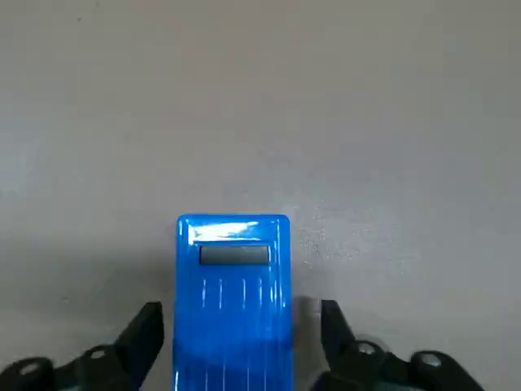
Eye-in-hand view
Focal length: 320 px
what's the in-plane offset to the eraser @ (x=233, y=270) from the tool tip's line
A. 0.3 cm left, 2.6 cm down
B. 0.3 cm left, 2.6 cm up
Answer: B
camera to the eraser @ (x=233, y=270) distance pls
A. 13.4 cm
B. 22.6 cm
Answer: A
